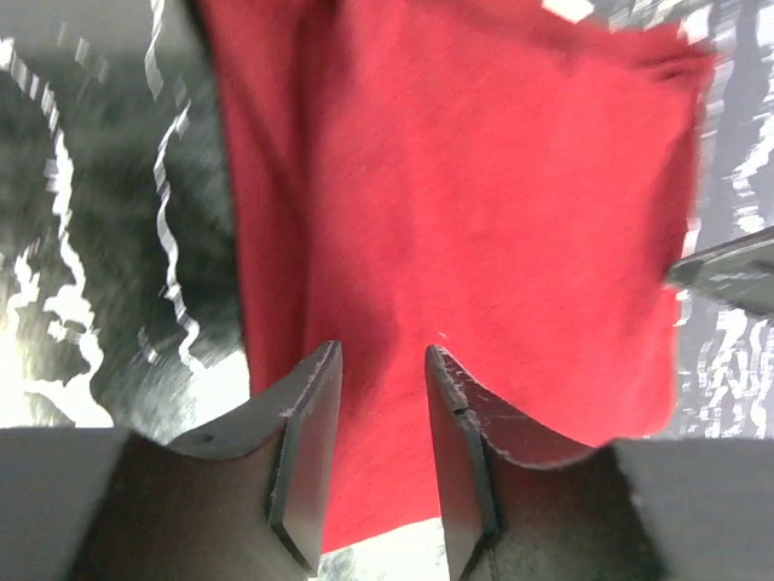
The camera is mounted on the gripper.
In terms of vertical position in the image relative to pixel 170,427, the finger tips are further up.
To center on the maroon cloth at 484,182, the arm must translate right.
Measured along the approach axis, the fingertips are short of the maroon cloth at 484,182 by 3.1 inches.
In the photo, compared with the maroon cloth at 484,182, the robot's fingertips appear lower.
